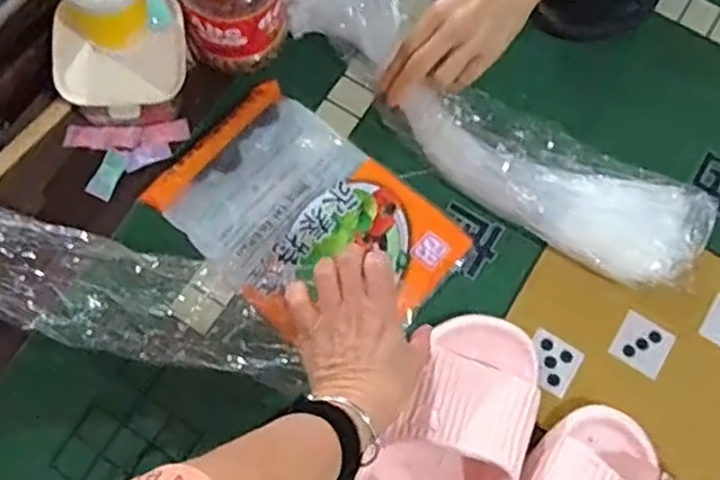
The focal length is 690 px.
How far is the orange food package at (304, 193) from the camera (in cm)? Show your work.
Edge pixels: (218, 124), (411, 313)
Physical span ≈ 23.6 cm
Span in the image = √((411 − 218)² + (313 − 124)²) = 270 px
Depth = focal length × physical span ÷ span in the image = 690 × 23.6 ÷ 270 = 60.3 cm
